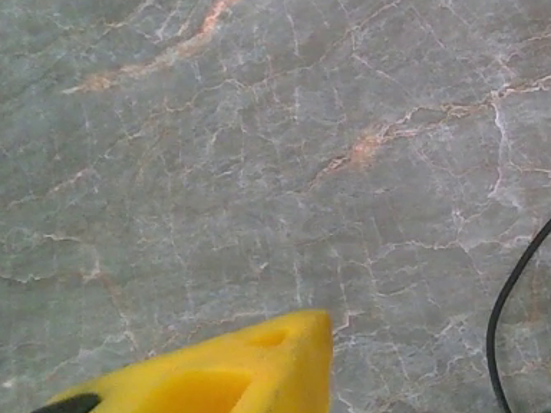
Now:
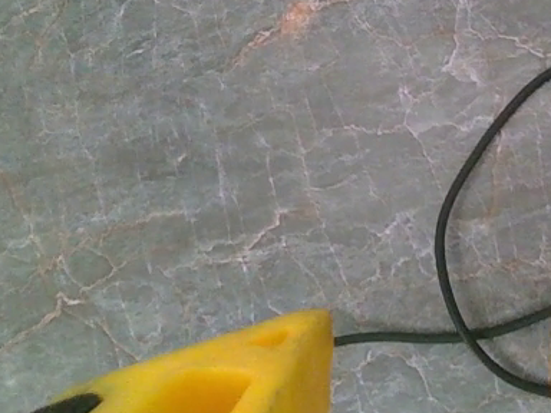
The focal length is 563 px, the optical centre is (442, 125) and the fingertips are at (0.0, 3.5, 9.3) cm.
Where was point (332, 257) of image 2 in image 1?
[396, 355]
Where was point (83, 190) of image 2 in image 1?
[175, 291]
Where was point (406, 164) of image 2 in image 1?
[459, 275]
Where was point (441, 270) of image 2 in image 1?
[491, 366]
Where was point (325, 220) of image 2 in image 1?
[388, 322]
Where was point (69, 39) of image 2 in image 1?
[167, 160]
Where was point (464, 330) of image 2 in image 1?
out of view
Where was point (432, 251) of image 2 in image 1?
[483, 350]
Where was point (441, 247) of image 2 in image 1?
[491, 346]
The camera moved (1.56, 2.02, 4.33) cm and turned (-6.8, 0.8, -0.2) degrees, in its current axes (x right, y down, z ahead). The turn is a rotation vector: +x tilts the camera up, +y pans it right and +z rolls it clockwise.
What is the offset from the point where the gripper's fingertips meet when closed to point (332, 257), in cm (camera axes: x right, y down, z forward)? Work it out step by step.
Match in image 1: (396, 355)
Lens distortion: small
Corrected for the turn = (396, 355) rotated by (6.8, -0.8, 0.2) degrees = (389, 280)
Disparity in x = 389 − 332 = 57 px
Pixels from centre = 389 − 442 = -53 px
Depth = (focal length × move right − pixels from centre × move ahead) ÷ disparity = (563 × 1.56 − (-53) × 4.33) ÷ 57 = (878.28 − (-229.49)) ÷ 57 = 1107.77 ÷ 57 = 19.4 cm
Right of the camera = (x − centre x) × depth ÷ focal length = (332 − 442) × 19.4 ÷ 563 = -3.8 cm
Down from the camera = (y − centre y) × depth ÷ focal length = (257 − 125) × 19.4 ÷ 563 = 4.5 cm
Offset = (right, down, depth) − fingertips = (-3.8, 4.5, 19.4) − (0.0, 3.5, 9.3) = (-3.8, 1.0, 10.1) cm
Would the fingertips close on that exact spot? no
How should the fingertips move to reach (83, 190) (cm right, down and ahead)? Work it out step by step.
Match in image 1: (175, 291)
Lens distortion: small
Corrected for the turn = (175, 291) rotated by (6.8, -0.8, 0.2) degrees = (172, 220)
Disparity in x = 172 − 83 = 89 px
Pixels from centre = 172 − 442 = -270 px
Depth = (focal length × move right − pixels from centre × move ahead) ÷ disparity = (563 × 1.56 − (-270) × 4.33) ÷ 89 = (878.28 − (-1169.1)) ÷ 89 = 2047.38 ÷ 89 = 23.0 cm
Right of the camera = (x − centre x) × depth ÷ focal length = (83 − 442) × 23.0 ÷ 563 = -14.7 cm
Down from the camera = (y − centre y) × depth ÷ focal length = (190 − 125) × 23.0 ÷ 563 = 2.7 cm
Offset = (right, down, depth) − fingertips = (-14.7, 2.7, 23.0) − (0.0, 3.5, 9.3) = (-14.7, -0.8, 13.7) cm
Would the fingertips close on that exact spot? no
